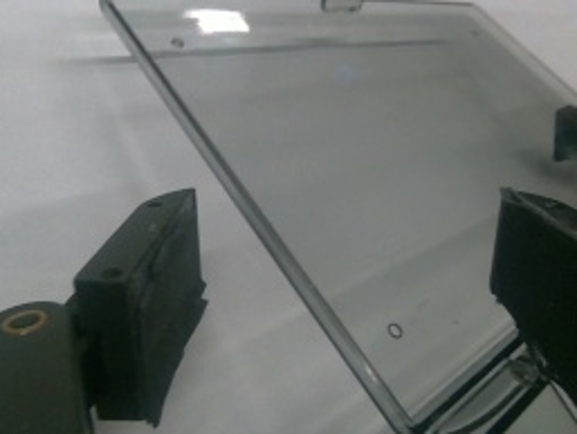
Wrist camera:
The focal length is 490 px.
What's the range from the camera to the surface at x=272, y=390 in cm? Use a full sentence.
From the viewpoint of this photo, the surface at x=272, y=390 is 11.7 cm away.
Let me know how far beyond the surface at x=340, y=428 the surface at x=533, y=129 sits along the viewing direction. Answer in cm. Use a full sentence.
Seen from the camera, the surface at x=533, y=129 lies further off than the surface at x=340, y=428 by about 12.4 cm.
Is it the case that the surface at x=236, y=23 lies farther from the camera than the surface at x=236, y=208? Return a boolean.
true
